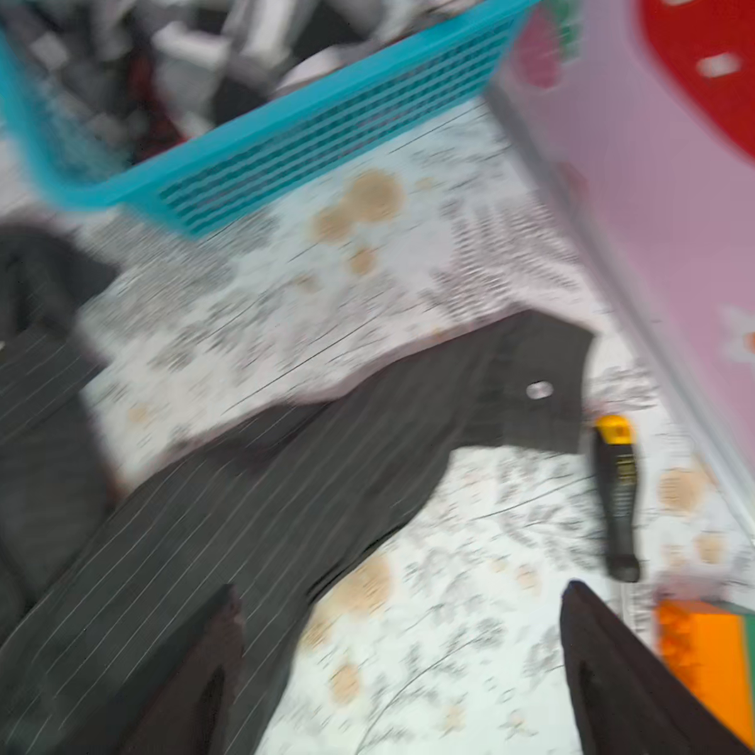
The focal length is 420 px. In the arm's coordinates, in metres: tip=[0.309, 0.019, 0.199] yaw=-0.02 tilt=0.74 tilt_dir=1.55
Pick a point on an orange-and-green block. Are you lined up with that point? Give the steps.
Orange-and-green block: at (712, 667)
Going straight down, the gripper lands at: (396, 533)
Offset right in the image ≈ 0.177 m
Offset up in the image ≈ -0.065 m
Image right, in the arm's axes = (cos(yaw), sin(yaw)) = (cos(-0.02), sin(-0.02)) = (1.000, -0.020)
Image up, in the arm's axes = (-sin(yaw), cos(yaw)) = (0.020, 1.000)
Move = offset right × image right + offset up × image up = 0.177 × (1.000, -0.020) + (-0.065) × (0.020, 1.000) = (0.176, -0.069) m
Target = tip + move = (0.309, 0.019) + (0.176, -0.069) = (0.485, -0.050) m
Distance to move = √(0.176² + (-0.069)²) = 0.189 m
Lined up (within 0.02 m)? 0.189 ≥ 0.02, so no
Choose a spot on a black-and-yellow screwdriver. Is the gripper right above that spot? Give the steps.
Black-and-yellow screwdriver: at (615, 497)
Going straight down, the gripper lands at: (396, 533)
Offset right in the image ≈ 0.139 m
Offset up in the image ≈ 0.021 m
Image right, in the arm's axes = (cos(yaw), sin(yaw)) = (cos(-0.02), sin(-0.02)) = (1.000, -0.020)
Image up, in the arm's axes = (-sin(yaw), cos(yaw)) = (0.020, 1.000)
Move = offset right × image right + offset up × image up = 0.139 × (1.000, -0.020) + 0.021 × (0.020, 1.000) = (0.139, 0.018) m
Target = tip + move = (0.309, 0.019) + (0.139, 0.018) = (0.448, 0.037) m
Distance to move = √(0.139² + 0.018²) = 0.140 m
Lined up (within 0.02 m)? 0.140 ≥ 0.02, so no
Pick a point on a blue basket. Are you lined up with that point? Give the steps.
Blue basket: at (327, 143)
Going straight down, the gripper lands at: (396, 533)
Offset right in the image ≈ -0.048 m
Offset up in the image ≈ 0.245 m
Image right, in the arm's axes = (cos(yaw), sin(yaw)) = (cos(-0.02), sin(-0.02)) = (1.000, -0.020)
Image up, in the arm's axes = (-sin(yaw), cos(yaw)) = (0.020, 1.000)
Move = offset right × image right + offset up × image up = -0.048 × (1.000, -0.020) + 0.245 × (0.020, 1.000) = (-0.043, 0.246) m
Target = tip + move = (0.309, 0.019) + (-0.043, 0.246) = (0.266, 0.265) m
Distance to move = √((-0.043)² + 0.246²) = 0.250 m
Lined up (within 0.02 m)? 0.250 ≥ 0.02, so no
